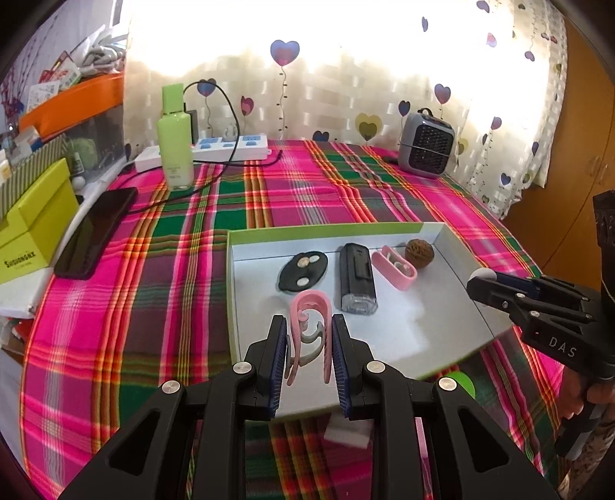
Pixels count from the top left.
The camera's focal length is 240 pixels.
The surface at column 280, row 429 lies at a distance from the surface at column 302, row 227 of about 0.158 metres.
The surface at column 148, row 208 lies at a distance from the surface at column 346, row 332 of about 0.290 metres.
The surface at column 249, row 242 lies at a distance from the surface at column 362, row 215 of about 0.157 metres.
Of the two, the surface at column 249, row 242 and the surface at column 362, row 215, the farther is the surface at column 362, row 215.
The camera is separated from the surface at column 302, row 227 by 0.202 metres.
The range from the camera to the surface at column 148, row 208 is 0.253 metres.
